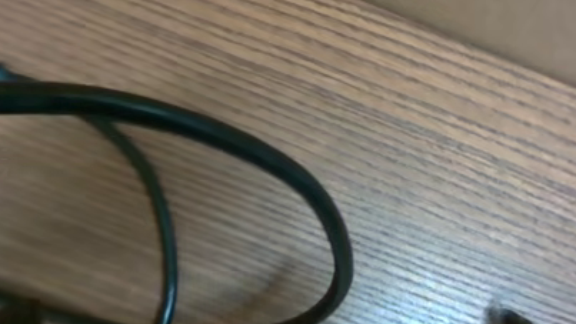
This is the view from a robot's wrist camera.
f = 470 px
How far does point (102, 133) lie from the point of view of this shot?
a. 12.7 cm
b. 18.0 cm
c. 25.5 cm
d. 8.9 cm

b.

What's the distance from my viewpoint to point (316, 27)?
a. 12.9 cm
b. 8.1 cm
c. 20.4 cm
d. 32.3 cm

c.

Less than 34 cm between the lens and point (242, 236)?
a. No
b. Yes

b.

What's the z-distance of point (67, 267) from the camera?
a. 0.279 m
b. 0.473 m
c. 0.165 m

c.

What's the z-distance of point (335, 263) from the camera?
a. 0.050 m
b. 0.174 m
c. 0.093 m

b.

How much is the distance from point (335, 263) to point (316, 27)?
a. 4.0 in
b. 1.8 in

a.

